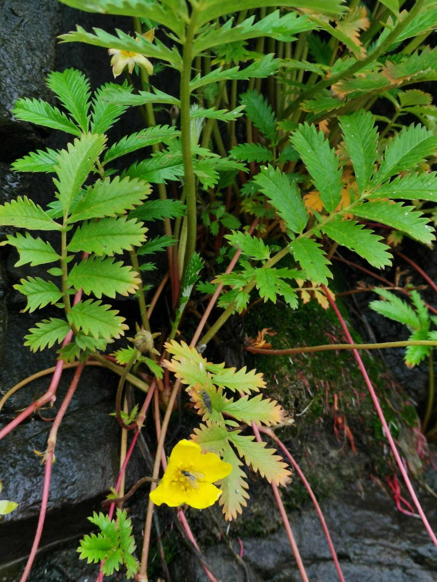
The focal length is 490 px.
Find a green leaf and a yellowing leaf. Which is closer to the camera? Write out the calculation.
Green leaf: pixel (127, 39), depth: about 11.6 cm
Yellowing leaf: pixel (233, 486), depth: about 14.6 cm
Compare the depths: 11.6 < 14.6
Closer to the camera: green leaf
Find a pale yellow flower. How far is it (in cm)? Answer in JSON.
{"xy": [130, 58], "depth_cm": 16.7}
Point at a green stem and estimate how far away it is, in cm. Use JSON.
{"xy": [187, 140], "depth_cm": 13.8}
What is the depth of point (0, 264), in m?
0.194
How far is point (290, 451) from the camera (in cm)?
21.6
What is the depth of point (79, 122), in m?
0.165
